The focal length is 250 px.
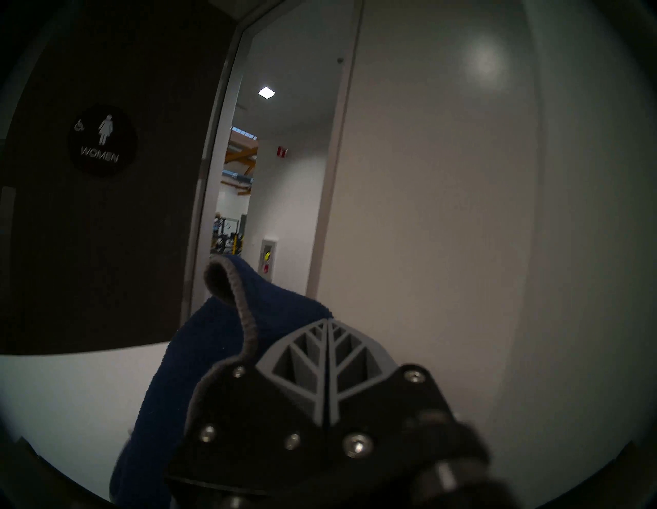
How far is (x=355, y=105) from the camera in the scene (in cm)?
61.6

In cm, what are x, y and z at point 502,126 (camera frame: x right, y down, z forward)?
(32.8, -24.3, 41.2)

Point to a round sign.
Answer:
(102, 140)

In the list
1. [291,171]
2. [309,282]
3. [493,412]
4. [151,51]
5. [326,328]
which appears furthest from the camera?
[291,171]

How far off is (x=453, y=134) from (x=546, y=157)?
0.178 m

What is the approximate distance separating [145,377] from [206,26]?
1590 millimetres

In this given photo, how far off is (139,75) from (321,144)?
2058mm

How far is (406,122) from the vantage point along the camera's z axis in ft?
1.737

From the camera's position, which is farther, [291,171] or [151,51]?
[291,171]

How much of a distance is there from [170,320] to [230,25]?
1632 millimetres

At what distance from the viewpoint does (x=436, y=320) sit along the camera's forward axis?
1.519 ft

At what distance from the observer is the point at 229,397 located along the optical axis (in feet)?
0.221

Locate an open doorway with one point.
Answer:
[249, 177]

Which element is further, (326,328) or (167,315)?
(167,315)

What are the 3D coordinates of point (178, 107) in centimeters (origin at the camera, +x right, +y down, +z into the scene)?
(-70.9, -70.6, 105.5)

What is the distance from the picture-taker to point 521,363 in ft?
1.180

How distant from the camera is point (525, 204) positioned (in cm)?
38.3

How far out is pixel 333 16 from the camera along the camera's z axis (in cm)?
111.4

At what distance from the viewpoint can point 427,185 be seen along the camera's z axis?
49.4 centimetres
